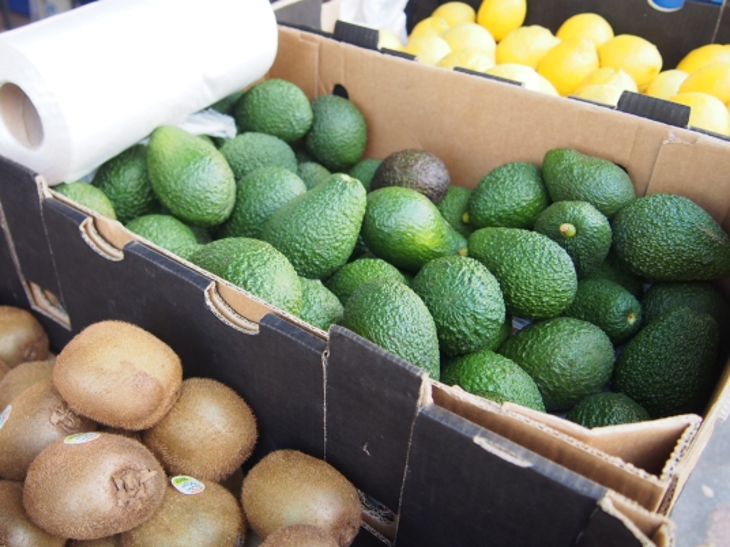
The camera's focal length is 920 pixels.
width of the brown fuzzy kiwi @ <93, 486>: 0.054 meters.
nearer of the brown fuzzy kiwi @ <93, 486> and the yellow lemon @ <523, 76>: The brown fuzzy kiwi.
